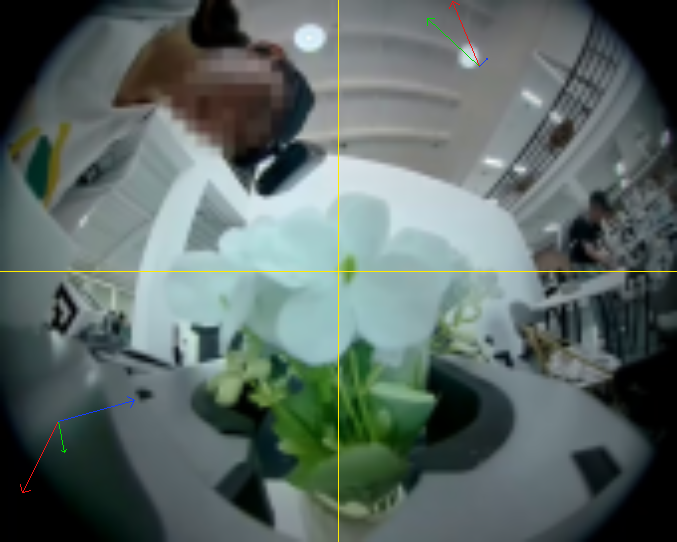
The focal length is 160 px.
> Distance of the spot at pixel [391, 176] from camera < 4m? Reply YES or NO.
YES.
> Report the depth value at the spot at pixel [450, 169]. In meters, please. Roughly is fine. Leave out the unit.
4.3
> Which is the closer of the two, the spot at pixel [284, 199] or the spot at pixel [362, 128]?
spot at pixel [284, 199]
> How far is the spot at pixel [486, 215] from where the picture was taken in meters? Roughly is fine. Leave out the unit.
1.7
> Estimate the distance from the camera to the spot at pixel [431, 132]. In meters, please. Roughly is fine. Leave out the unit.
3.6
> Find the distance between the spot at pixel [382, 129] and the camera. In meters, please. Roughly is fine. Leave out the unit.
3.8
